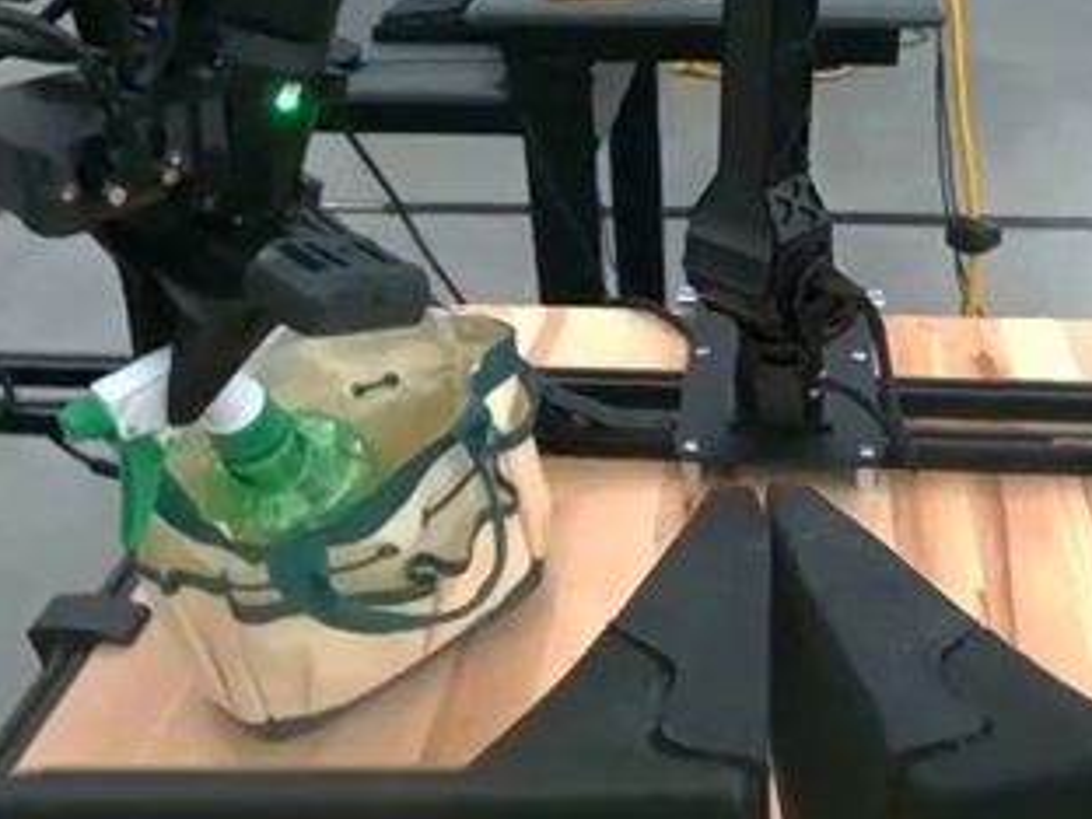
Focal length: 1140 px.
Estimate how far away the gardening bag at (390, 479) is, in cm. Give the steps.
Actual size ≈ 19.7 cm
Endpoints: (160, 609), (529, 401)
Apparent size = √((529 - 160)² + (609 - 401)²) = 424 px
Depth = focal length · actual size / apparent size = 1140 · 19.7 / 424 = 53.0 cm
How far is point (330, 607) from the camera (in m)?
0.485
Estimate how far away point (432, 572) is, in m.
0.515
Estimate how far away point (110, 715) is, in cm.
57.1
